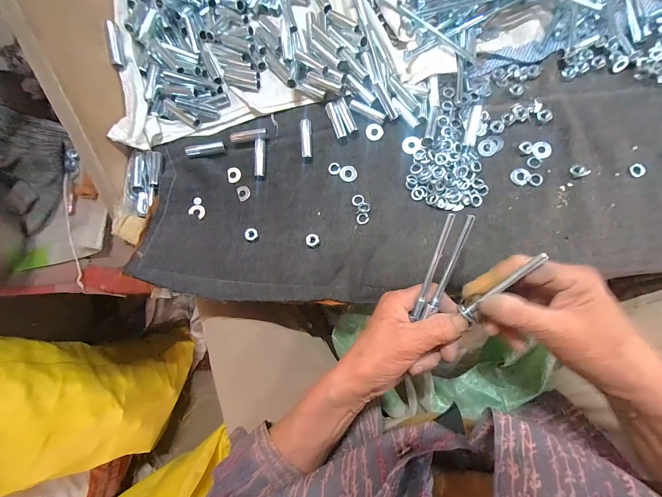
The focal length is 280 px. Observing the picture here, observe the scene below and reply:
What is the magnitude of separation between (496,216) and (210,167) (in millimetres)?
322

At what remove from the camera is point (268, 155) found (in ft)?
1.068

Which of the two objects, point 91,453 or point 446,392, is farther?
point 91,453

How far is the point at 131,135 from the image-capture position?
315 mm

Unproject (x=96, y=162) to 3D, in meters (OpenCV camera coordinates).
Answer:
(-0.244, -0.090, 0.289)

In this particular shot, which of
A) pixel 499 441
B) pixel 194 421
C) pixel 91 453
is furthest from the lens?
pixel 194 421

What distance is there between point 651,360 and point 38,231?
61.5cm

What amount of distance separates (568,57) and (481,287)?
0.945 ft

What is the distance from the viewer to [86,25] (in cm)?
29.3

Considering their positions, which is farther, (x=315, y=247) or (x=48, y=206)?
(x=48, y=206)

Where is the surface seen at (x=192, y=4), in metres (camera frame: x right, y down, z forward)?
(-0.179, -0.314, 0.358)

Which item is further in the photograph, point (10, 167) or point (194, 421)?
point (194, 421)

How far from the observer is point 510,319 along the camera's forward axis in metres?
0.212

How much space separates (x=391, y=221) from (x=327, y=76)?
0.179m

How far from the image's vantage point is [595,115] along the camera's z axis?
0.964ft

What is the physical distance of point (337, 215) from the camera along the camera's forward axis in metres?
0.305

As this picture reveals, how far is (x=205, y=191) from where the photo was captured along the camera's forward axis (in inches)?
12.67

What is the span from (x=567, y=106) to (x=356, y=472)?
408 millimetres

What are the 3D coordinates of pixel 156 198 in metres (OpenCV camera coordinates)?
(-0.202, -0.058, 0.322)

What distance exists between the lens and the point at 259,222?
31.3cm

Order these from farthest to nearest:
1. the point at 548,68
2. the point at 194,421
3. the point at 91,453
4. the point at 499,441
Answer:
the point at 194,421
the point at 91,453
the point at 548,68
the point at 499,441

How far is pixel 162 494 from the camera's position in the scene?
0.635 m

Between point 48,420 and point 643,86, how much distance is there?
3.282ft
